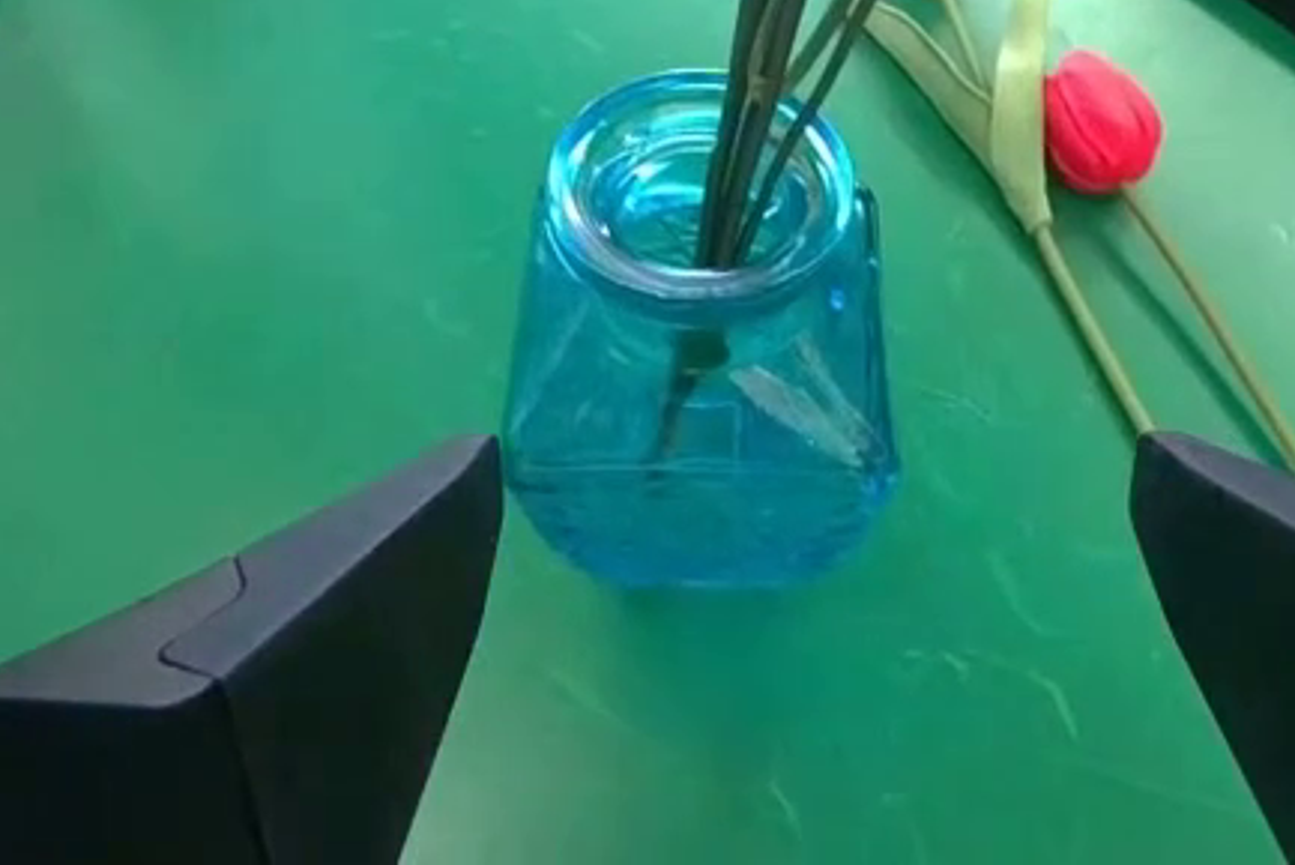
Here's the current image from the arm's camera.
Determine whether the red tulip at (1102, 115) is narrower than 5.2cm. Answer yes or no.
Yes.

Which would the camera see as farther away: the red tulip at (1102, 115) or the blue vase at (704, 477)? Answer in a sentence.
The red tulip is farther.

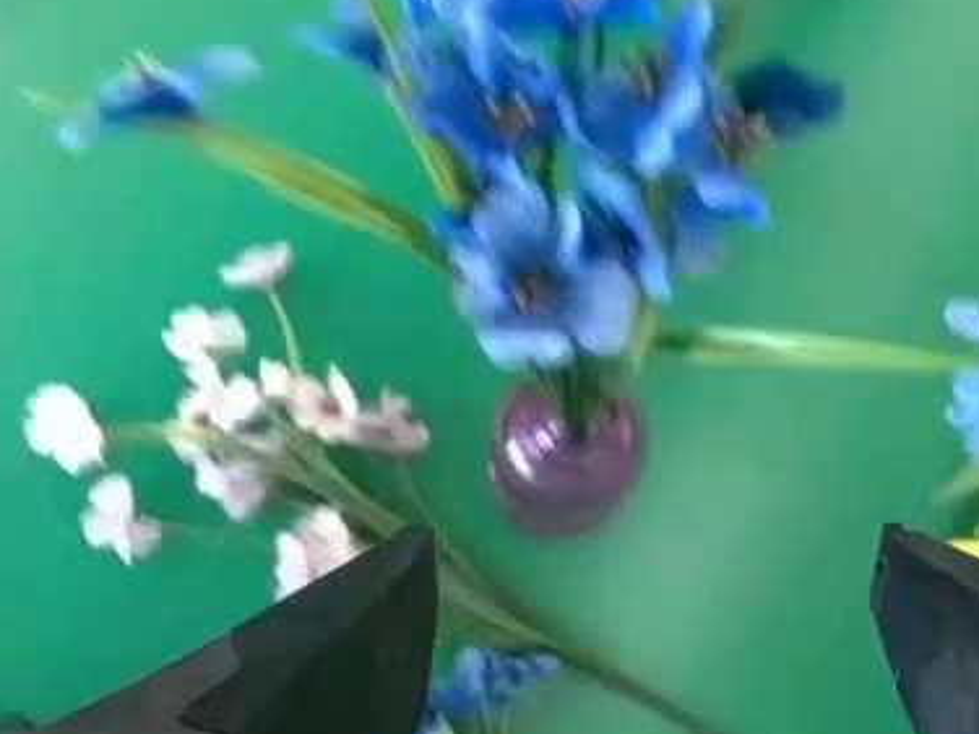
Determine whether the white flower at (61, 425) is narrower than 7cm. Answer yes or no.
Yes.

